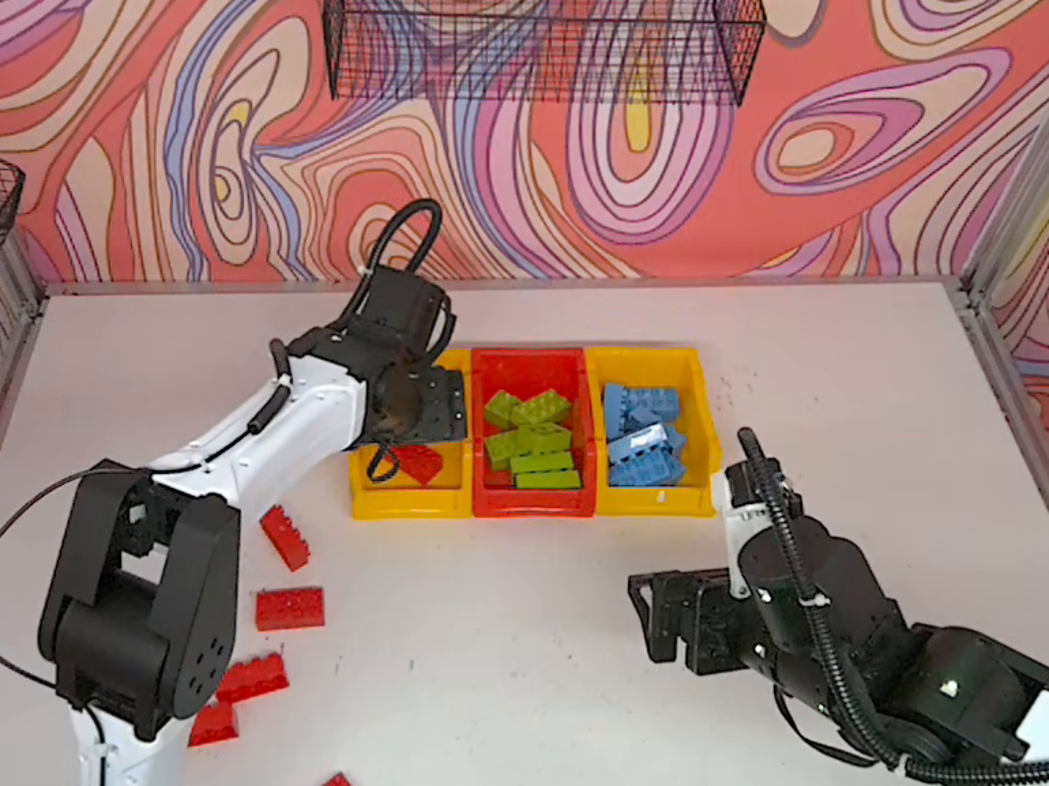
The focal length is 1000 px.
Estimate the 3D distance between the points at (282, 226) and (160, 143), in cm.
17.3
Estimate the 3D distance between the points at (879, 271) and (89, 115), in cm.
98.6
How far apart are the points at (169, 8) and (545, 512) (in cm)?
63.8
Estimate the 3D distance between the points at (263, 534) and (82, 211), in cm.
48.2
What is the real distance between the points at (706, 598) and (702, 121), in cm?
64.1
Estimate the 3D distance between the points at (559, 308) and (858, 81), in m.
0.431
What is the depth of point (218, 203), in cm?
119.9
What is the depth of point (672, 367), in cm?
107.2
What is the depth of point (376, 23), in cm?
103.7
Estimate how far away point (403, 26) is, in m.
1.038
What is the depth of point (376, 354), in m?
0.723
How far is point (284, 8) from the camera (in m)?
1.012
